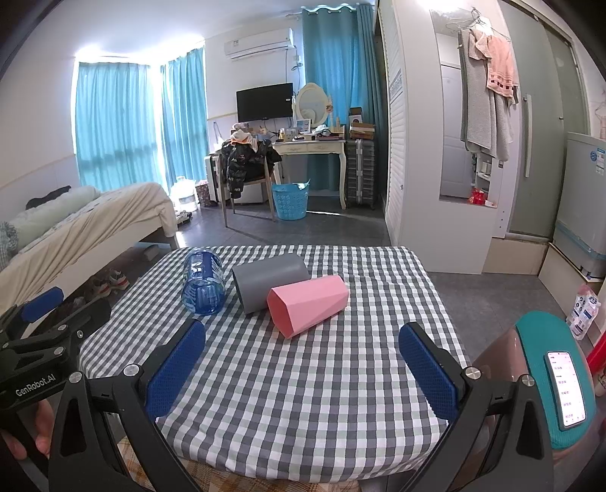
I'm trying to figure out if the grey cup @ (x=271, y=282) or the spot at pixel (x=367, y=81) is closer to the camera. Which?
Closer: the grey cup @ (x=271, y=282)

What is the depth value of the pink cup @ (x=309, y=305)?
Looks like 0.28 metres.

Estimate the distance between the camera and the spot at pixel (x=264, y=346).
Depth: 0.28 metres.

How far would I have to move to get from the pink cup @ (x=309, y=305) to the grey cup @ (x=271, y=282) in a straight line?
Roughly 0.07 metres in a straight line.

Please tell me whether the spot at pixel (x=378, y=320) or the spot at pixel (x=256, y=226) is farther from the camera.
The spot at pixel (x=256, y=226) lies farther out.

Identify whichever of the spot at pixel (x=221, y=225) and the spot at pixel (x=367, y=234) lies farther from the camera.
Looks like the spot at pixel (x=221, y=225).

